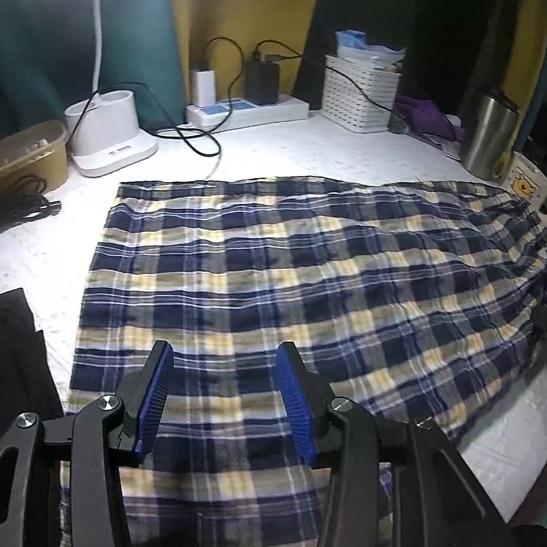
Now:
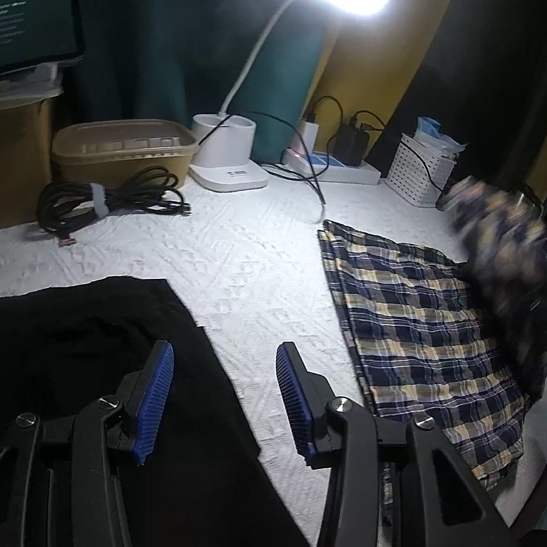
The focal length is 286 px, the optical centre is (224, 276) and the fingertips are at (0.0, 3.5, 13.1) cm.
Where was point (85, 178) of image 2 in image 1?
out of view
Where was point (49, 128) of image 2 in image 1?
out of view
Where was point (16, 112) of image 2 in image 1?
out of view
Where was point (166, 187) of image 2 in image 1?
[38, 192]
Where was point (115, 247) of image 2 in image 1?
out of view
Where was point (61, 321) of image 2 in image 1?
out of view
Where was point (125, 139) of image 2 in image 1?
[1, 157]
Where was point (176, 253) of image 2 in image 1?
[36, 257]
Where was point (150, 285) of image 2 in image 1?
[3, 298]
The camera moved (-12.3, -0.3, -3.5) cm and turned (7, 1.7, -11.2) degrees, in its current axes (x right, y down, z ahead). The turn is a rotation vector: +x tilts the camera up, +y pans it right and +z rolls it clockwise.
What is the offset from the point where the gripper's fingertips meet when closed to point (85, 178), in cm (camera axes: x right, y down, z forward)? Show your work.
Same point in image 1: out of view, so can't triangulate
Depth by eye ≈ 24.4 cm
Right of the camera ≈ -13.6 cm
Down from the camera ≈ -9.6 cm
From the fingertips = (right, down, depth) − fingertips = (-13.6, -9.6, 24.4) − (0.0, 3.5, 13.1) = (-13.6, -13.1, 11.3) cm
Would the fingertips close on that exact spot? no
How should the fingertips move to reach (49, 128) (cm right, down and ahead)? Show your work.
Same point in image 1: out of view, so can't triangulate
Depth by eye ≈ 19.5 cm
Right of the camera ≈ -15.8 cm
Down from the camera ≈ -13.3 cm
From the fingertips = (right, down, depth) − fingertips = (-15.8, -13.3, 19.5) − (0.0, 3.5, 13.1) = (-15.8, -16.8, 6.4) cm
Would the fingertips close on that exact spot? no
